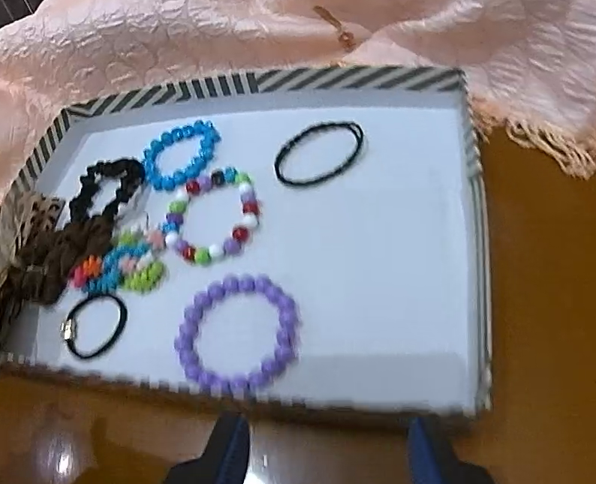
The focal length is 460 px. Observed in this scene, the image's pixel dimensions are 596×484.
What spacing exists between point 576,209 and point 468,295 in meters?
0.10

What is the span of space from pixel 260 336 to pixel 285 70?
0.618 ft

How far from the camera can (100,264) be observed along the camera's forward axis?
0.870ft

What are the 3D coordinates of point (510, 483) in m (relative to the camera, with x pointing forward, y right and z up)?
(0.163, 0.092, -0.103)

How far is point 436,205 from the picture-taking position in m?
0.26

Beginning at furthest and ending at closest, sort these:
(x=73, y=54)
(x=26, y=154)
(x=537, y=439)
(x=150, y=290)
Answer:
(x=26, y=154) → (x=73, y=54) → (x=150, y=290) → (x=537, y=439)

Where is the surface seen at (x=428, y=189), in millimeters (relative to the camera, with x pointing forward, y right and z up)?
(267, 78, 33)

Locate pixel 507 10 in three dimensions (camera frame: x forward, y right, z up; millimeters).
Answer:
(250, 131, 155)

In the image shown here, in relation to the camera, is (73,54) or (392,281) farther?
(73,54)

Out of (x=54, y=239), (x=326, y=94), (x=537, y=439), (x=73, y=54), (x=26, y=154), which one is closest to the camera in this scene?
(x=537, y=439)

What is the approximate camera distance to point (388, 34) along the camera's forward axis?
339mm

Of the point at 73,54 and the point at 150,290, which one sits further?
the point at 73,54

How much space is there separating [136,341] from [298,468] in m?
0.12

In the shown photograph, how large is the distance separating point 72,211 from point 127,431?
6.75 inches

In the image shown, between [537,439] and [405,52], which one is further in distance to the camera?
[405,52]

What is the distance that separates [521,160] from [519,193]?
32mm

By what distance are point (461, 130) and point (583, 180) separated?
0.09m

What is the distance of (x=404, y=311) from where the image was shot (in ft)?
0.73

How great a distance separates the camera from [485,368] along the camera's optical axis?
0.544 feet

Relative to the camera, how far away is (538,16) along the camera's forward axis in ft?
0.80

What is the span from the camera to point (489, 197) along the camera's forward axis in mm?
262

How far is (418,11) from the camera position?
30.2 cm

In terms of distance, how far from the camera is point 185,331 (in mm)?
237
